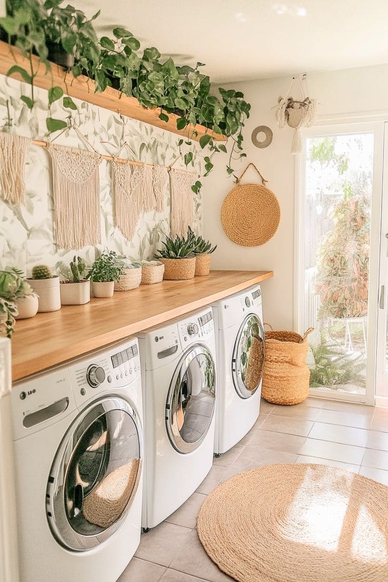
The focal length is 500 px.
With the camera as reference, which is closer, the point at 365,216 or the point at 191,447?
the point at 191,447

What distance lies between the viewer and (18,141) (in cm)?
212

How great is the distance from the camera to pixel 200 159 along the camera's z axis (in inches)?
155

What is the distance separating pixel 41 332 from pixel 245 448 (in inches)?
65.5

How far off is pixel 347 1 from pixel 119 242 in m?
1.69

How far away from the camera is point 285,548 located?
6.75 ft

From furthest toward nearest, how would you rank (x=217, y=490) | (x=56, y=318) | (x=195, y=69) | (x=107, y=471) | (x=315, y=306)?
(x=315, y=306) → (x=195, y=69) → (x=217, y=490) → (x=56, y=318) → (x=107, y=471)

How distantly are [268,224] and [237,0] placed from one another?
178cm

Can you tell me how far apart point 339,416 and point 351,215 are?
4.72 ft

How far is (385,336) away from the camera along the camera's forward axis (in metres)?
3.63

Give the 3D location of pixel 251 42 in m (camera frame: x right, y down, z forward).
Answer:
(0.33, -1.42, 2.82)

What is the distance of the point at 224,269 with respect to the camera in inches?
158

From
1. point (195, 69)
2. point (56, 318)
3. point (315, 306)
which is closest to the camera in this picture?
point (56, 318)

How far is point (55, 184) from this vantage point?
2.37m

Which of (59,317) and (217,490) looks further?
(217,490)

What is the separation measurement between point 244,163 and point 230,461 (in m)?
2.22

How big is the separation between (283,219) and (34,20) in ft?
7.82

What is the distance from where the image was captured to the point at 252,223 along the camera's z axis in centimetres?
385

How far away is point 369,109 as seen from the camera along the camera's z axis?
11.1 feet

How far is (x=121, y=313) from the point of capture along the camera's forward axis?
83.3 inches

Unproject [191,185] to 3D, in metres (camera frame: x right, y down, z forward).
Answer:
(-0.02, -0.80, 3.76)

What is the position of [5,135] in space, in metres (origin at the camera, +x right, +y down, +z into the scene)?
(-0.78, -0.64, 2.05)

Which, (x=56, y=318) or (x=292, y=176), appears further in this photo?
(x=292, y=176)
